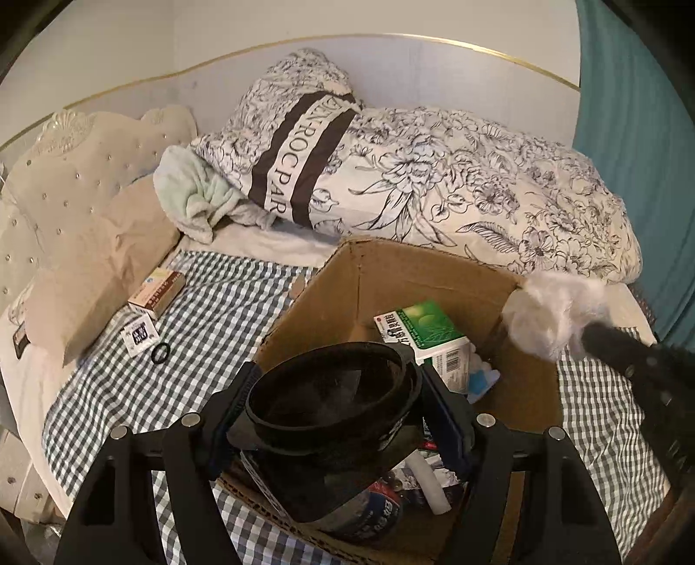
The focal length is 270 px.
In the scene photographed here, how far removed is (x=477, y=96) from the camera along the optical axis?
75.1cm

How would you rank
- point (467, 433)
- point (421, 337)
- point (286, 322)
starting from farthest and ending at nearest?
point (421, 337)
point (286, 322)
point (467, 433)

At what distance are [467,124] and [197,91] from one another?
4.797 ft

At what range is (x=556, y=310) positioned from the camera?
0.102 metres

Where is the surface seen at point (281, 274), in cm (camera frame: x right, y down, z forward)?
(-9.8, -4.2, 47.1)

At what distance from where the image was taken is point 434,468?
20.8 cm

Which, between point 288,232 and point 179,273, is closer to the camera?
point 179,273

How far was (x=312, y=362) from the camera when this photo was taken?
0.351 feet

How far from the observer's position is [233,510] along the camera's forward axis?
7.96 inches

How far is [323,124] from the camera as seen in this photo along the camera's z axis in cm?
43.4

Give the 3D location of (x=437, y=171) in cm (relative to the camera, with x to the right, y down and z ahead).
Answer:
(18.6, -23.4, 43.2)

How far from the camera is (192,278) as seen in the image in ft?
1.576

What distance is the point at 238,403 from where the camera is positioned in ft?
0.284

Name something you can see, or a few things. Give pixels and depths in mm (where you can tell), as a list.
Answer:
- tan flat box (159,291): 411 mm
- open cardboard box (391,278): 312 mm
- floral duvet (478,183): 423 mm
- tufted headboard (65,165)
- printed code (139,335): 361 mm
- round black bowl-like container (335,391)

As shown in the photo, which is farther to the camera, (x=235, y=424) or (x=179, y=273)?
(x=179, y=273)

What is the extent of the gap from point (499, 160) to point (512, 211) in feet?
0.670

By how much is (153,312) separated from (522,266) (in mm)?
680

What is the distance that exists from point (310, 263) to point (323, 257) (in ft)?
0.113
